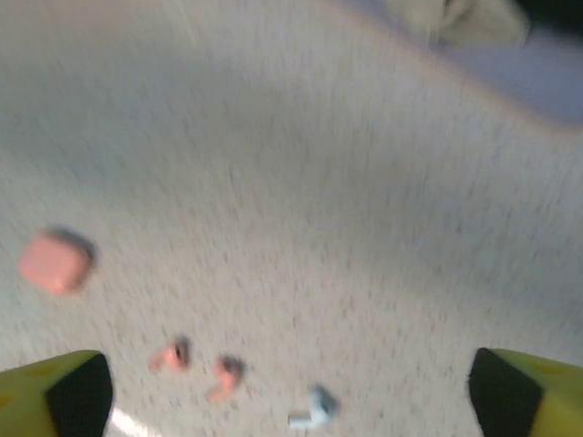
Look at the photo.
Camera-to-white earbud @ (x=313, y=408) range?
A) 0.405 m
B) 0.271 m
Answer:
B) 0.271 m
Do you think point (x=535, y=426) or point (x=469, y=133) is closer to the camera?
A) point (x=469, y=133)
B) point (x=535, y=426)
Answer:
B) point (x=535, y=426)
Out of point (x=24, y=422) and point (x=263, y=367), which is closer in?
A) point (x=263, y=367)
B) point (x=24, y=422)
Answer:
B) point (x=24, y=422)
Tell me the distance from the camera to point (x=347, y=426).
A) 0.148 m
B) 0.083 m
C) 0.266 m
Answer:
C) 0.266 m
Please report the distance between the lens and point (x=251, y=305).
A) 0.462 m
B) 0.303 m
C) 0.199 m
Answer:
B) 0.303 m
How far is point (x=535, y=426) from the white earbud @ (x=313, y=408)?
A) 0.804 m
B) 0.223 m
C) 0.423 m
D) 1.530 m
Answer:
B) 0.223 m
At what distance from the camera does point (x=415, y=342) appear?
A) 0.152 m
B) 0.277 m
Answer:
B) 0.277 m
I need the actual distance from point (x=251, y=305) to point (x=24, y=422), not the on-screen one.
A) 0.794 m
B) 0.243 m
C) 0.439 m
D) 0.134 m
Answer:
B) 0.243 m
